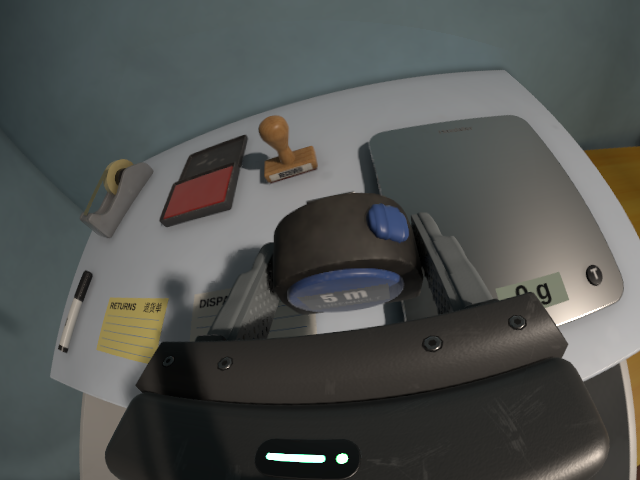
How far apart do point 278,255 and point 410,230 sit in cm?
6.0

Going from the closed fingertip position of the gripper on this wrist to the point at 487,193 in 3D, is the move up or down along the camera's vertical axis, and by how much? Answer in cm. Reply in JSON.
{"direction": "up", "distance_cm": 4.3}

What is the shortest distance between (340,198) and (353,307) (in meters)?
0.060

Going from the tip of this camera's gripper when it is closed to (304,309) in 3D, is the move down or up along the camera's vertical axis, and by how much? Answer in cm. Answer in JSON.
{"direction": "down", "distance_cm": 3.3}

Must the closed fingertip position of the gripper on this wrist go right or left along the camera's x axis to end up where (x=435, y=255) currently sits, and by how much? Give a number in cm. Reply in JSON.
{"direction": "right", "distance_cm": 3.1}

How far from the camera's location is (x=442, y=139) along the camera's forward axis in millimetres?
262

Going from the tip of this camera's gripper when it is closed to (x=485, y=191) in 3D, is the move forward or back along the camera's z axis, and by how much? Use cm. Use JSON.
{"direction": "forward", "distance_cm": 6.3}

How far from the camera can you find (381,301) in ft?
0.441

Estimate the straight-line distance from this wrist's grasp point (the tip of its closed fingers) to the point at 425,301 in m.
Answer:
0.078

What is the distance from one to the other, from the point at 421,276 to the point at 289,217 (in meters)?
0.065

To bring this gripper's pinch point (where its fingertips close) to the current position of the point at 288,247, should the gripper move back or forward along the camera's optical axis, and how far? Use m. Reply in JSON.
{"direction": "back", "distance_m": 0.038}

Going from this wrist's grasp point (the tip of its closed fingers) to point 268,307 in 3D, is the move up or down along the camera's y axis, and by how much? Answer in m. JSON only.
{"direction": "down", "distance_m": 0.029}

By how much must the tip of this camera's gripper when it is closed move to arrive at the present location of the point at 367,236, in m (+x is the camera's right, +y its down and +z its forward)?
(0.003, -0.003, -0.050)

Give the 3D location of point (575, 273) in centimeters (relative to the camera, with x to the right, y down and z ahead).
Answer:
(19.8, 2.6, 15.2)

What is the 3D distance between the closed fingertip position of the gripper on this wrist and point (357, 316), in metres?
0.083

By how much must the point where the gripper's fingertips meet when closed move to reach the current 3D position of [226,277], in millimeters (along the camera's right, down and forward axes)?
(-107, 35, 113)

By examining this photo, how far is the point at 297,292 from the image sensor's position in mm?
113

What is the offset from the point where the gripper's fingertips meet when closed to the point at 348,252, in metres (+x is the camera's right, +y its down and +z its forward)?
(-0.004, 0.002, -0.053)

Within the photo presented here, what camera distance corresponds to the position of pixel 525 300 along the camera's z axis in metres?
0.054

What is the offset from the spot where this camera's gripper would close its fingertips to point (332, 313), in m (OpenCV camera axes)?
(-0.005, 0.056, 0.065)
